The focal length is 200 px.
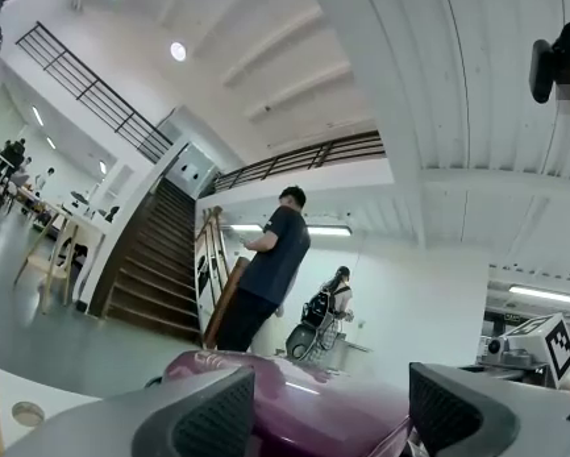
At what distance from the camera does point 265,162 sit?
4643 mm

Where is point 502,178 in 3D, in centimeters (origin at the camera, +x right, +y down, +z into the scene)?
(186.0, -57.3, 114.4)

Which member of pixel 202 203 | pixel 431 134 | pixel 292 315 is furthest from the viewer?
pixel 202 203

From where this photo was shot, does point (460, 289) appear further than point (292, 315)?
No

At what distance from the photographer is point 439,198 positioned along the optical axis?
1.885 metres

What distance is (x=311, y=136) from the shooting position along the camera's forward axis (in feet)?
20.777

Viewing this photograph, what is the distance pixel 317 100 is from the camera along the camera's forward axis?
5.505 m

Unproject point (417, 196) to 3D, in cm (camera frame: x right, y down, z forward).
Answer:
(133.1, -37.9, 177.1)

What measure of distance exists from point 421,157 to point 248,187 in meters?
3.109

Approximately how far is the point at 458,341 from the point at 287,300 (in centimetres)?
278.7

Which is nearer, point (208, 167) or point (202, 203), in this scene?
point (202, 203)

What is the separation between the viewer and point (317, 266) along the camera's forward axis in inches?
137.18

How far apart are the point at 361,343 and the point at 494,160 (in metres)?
2.636

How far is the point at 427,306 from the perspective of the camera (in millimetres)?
1988

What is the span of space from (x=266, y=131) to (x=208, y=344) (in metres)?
7.139

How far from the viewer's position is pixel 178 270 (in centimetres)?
317.8

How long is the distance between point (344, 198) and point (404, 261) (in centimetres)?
131.7

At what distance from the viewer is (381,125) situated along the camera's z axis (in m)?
1.429

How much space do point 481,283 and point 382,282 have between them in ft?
4.542

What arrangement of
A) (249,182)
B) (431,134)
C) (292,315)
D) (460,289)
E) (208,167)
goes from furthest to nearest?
(208,167) → (249,182) → (292,315) → (460,289) → (431,134)

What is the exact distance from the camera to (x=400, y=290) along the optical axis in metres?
2.330

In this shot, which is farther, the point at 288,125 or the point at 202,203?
the point at 288,125

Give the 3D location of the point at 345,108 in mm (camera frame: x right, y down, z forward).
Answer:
(1550, -3485, 5277)
